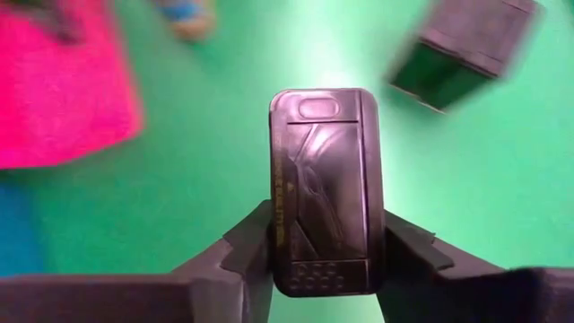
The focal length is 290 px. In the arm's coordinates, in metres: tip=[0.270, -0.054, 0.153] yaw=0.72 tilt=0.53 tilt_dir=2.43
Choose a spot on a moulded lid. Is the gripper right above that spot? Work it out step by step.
Moulded lid: at (327, 189)
Spot straight below the gripper: (318, 213)
Offset right in the image ≈ 0.002 m
Offset up in the image ≈ 0.007 m
Image right, in the arm's axes = (cos(yaw), sin(yaw)) = (cos(0.72), sin(0.72)) = (0.752, 0.659)
Image up, in the arm's axes = (-sin(yaw), cos(yaw)) = (-0.659, 0.752)
Move = offset right × image right + offset up × image up = 0.002 × (0.752, 0.659) + 0.007 × (-0.659, 0.752) = (-0.003, 0.007) m
Goal = tip + move = (0.270, -0.054) + (-0.003, 0.007) = (0.267, -0.047) m
Length of the move = √((-0.003)² + 0.007²) = 0.008 m
Lined up (within 0.02 m)? 0.008 < 0.02, so yes
